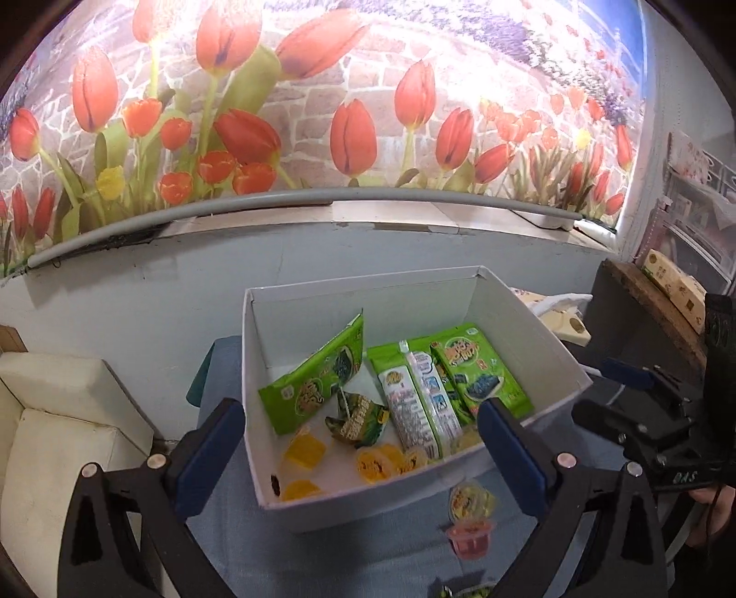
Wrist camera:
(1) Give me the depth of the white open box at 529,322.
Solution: Approx. 27.5 cm.
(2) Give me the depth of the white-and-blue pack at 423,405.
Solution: Approx. 28.2 cm.
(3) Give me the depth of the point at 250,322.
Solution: Approx. 25.6 cm.
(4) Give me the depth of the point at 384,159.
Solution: Approx. 32.7 cm.
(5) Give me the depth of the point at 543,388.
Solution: Approx. 25.8 cm.
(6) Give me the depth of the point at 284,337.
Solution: Approx. 31.1 cm.
